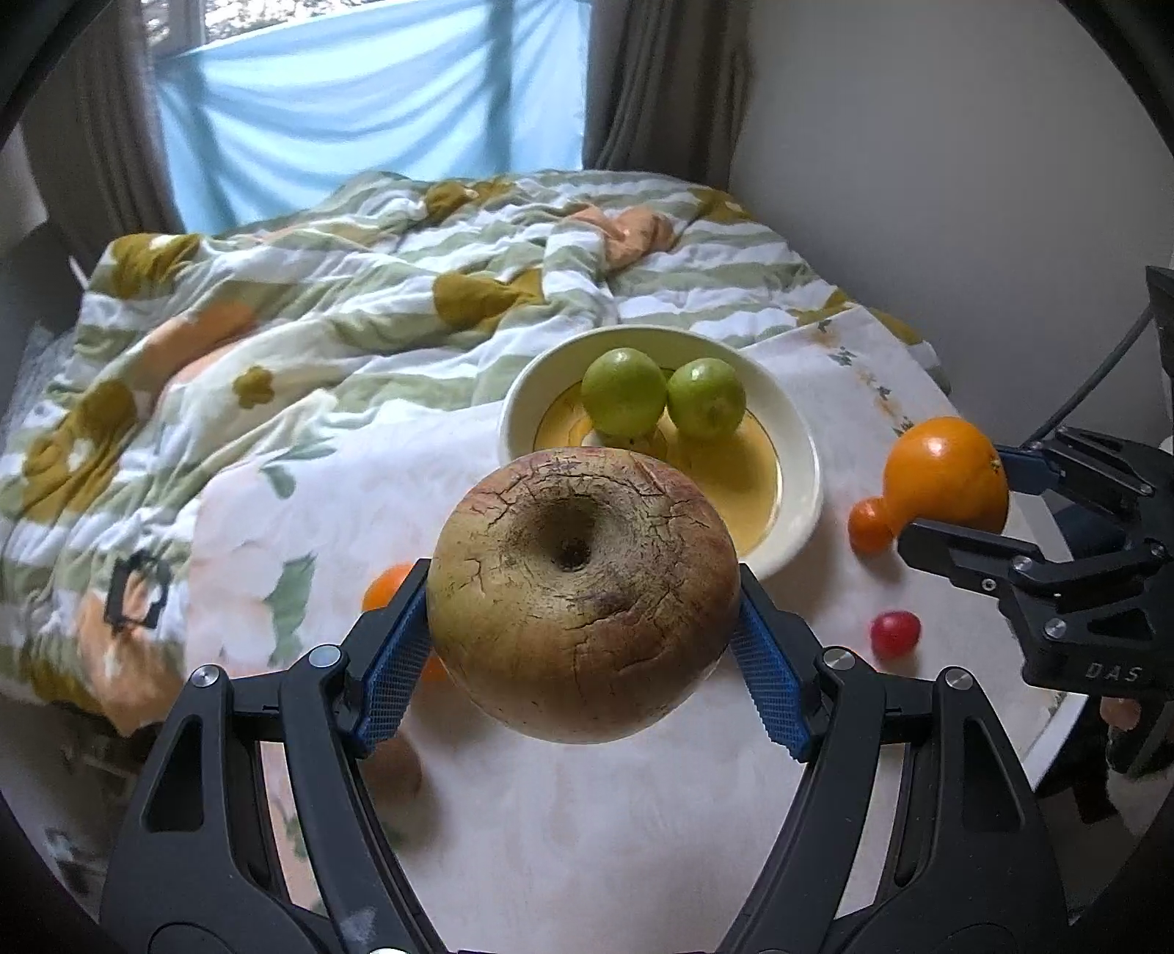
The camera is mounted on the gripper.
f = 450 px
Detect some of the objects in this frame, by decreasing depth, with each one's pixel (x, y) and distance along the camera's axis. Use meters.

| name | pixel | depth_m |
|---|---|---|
| white yellow plate | [764, 481] | 0.277 |
| green lime | [706, 401] | 0.264 |
| green lime | [623, 392] | 0.264 |
| red radish | [892, 634] | 0.201 |

